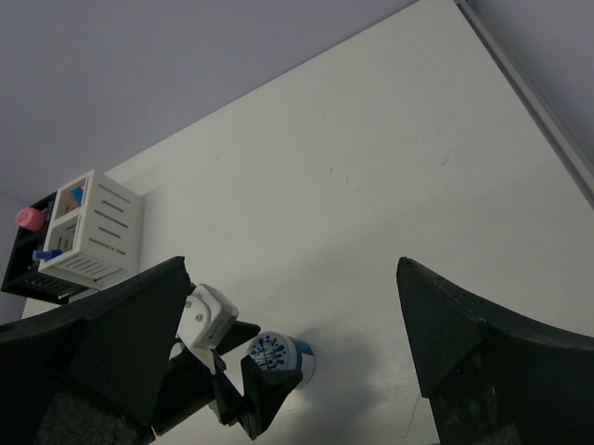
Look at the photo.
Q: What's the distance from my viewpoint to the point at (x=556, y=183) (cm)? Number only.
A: 43.8
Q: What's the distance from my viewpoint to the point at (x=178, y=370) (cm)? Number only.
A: 33.5
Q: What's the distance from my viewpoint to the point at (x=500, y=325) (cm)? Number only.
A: 7.8
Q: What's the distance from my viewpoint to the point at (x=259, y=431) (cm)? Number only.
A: 35.4
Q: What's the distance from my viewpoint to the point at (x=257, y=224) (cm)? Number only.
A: 62.9
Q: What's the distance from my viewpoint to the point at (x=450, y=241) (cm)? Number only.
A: 46.7
